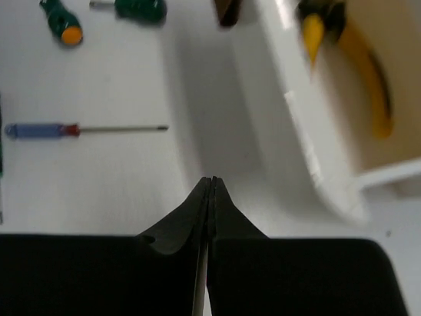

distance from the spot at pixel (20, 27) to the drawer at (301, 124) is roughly 395 millimetres
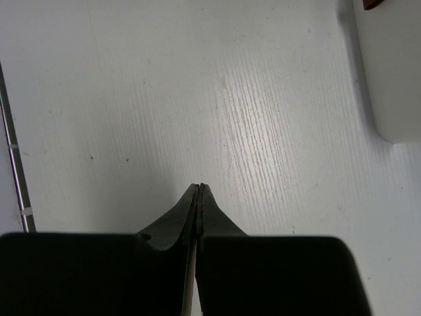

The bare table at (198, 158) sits 252 millimetres from the camera.
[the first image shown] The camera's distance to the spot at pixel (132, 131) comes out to 349 millimetres.
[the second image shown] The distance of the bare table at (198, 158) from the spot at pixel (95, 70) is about 132 millimetres.
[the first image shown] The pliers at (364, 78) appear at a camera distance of 189 millimetres.
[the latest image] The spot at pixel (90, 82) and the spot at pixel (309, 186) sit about 238 millimetres from each other.
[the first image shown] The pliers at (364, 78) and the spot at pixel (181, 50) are 243 millimetres apart.
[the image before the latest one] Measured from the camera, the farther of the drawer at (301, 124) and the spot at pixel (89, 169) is the spot at pixel (89, 169).
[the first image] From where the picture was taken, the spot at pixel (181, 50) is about 373 millimetres away.
